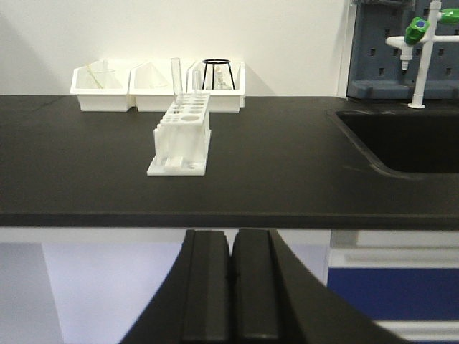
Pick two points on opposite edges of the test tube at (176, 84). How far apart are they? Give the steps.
Physical span ≈ 8.8 cm
Endpoints: (175, 57), (178, 101)
Apparent span = √((178 - 175)² + (101 - 57)²) = 44 px
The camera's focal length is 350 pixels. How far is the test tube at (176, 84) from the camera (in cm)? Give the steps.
Depth = focal length × physical span / apparent span = 350 × 8.8 / 44 = 70.0 cm
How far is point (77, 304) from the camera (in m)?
1.034
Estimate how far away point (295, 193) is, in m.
0.549
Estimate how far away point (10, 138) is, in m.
0.786
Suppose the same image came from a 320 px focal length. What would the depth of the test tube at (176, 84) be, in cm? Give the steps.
Depth = focal length × physical span / apparent span = 320 × 8.8 / 44 = 64.0 cm
